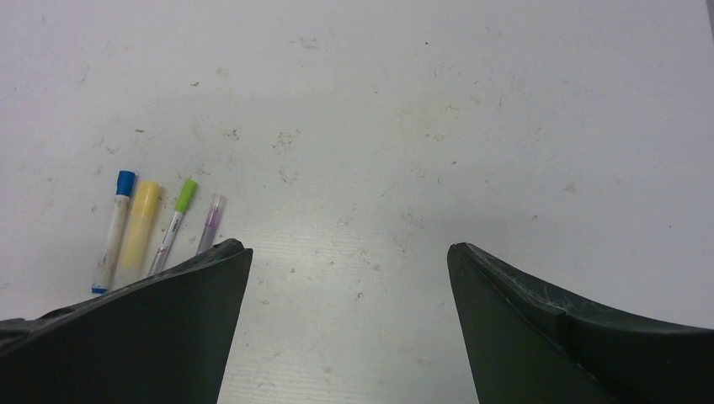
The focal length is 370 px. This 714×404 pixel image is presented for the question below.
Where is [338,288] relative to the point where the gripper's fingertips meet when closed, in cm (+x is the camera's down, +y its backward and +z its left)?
(7.5, -24.4, 1.4)

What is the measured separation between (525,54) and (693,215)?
0.855 ft

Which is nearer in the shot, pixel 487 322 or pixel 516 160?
pixel 487 322

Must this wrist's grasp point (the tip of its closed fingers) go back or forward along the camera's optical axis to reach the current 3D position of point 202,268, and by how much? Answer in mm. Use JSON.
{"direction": "back", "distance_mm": 44}

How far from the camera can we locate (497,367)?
10.1 centimetres

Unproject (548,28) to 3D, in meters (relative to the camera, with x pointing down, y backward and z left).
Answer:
(-0.225, -0.470, -0.252)

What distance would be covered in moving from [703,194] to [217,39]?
0.618 meters

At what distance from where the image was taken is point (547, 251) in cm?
39.0

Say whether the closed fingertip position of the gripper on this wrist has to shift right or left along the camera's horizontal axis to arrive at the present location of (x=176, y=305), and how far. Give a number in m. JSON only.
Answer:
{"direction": "left", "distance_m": 0.040}

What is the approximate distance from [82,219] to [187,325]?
444 millimetres

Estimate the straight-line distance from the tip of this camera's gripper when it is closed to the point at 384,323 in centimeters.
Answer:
25.7

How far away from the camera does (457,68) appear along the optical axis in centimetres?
46.1

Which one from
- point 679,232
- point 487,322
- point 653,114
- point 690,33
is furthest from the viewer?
point 690,33

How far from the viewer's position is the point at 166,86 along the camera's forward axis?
482 mm

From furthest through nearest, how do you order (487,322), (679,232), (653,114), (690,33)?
(690,33)
(653,114)
(679,232)
(487,322)

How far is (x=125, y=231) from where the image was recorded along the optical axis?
42.7 centimetres

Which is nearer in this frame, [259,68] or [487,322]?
[487,322]

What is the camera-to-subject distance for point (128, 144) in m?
0.461

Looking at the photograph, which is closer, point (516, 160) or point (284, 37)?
point (516, 160)

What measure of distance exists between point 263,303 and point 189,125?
244mm

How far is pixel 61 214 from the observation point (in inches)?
17.29

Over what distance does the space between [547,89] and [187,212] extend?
45.9 cm

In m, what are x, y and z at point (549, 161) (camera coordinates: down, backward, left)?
(-0.046, -0.418, -0.225)

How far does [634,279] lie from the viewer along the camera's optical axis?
1.235 feet

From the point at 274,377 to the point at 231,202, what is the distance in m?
0.198

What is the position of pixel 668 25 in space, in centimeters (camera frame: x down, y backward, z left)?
(-22.4, -45.9, -39.9)

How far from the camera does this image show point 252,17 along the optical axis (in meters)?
0.505
